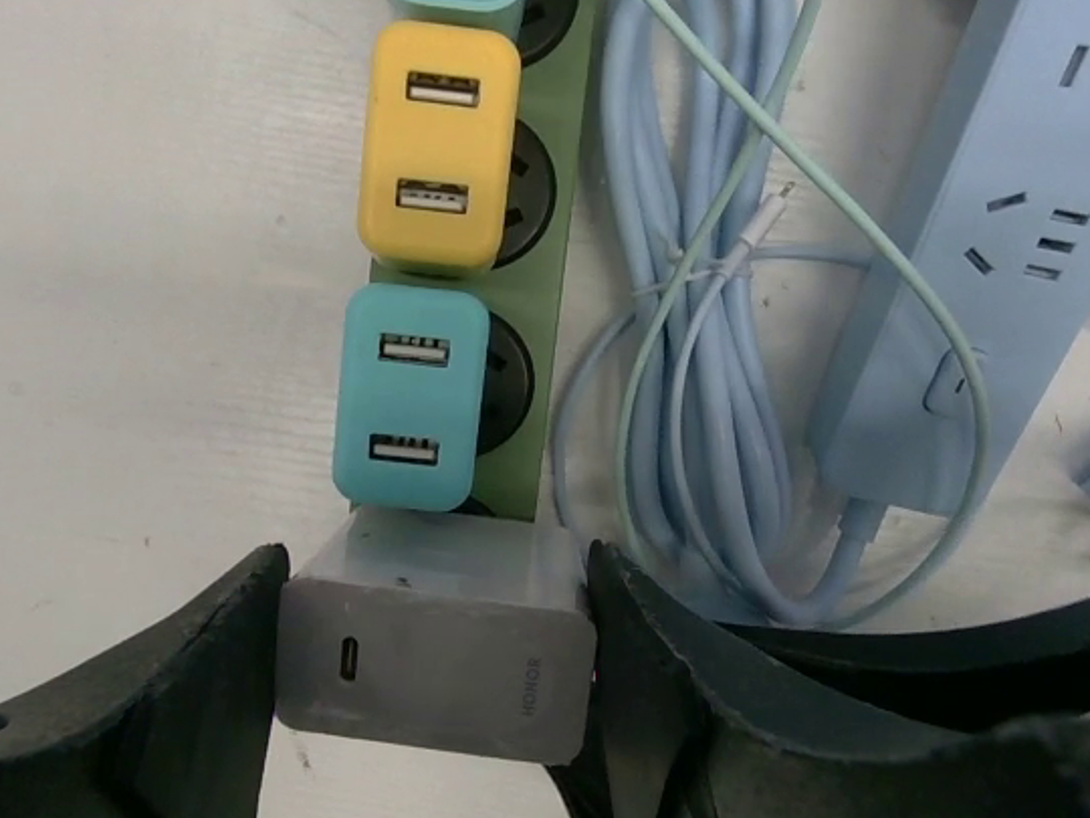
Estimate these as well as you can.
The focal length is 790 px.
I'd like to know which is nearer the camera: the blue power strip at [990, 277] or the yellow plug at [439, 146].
The yellow plug is in front.
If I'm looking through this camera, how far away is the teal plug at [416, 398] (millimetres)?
Looks like 141 millimetres.
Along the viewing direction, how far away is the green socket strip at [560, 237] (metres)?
Its depth is about 0.183 metres.
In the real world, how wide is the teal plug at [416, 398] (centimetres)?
Best guess: 2.6 centimetres.
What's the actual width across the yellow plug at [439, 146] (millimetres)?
About 27 millimetres.
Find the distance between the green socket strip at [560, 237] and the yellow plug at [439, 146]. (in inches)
About 2.0 inches.
